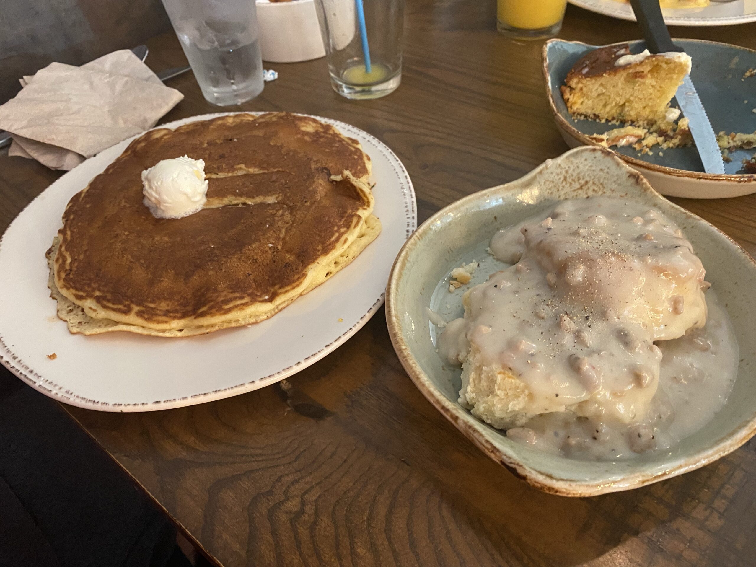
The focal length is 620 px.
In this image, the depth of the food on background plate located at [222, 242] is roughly 42.3 centimetres.
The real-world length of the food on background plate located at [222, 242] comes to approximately 23.7 centimetres.
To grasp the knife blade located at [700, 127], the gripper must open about 1.7 centimetres.
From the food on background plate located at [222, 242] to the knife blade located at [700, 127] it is 37.4 centimetres.
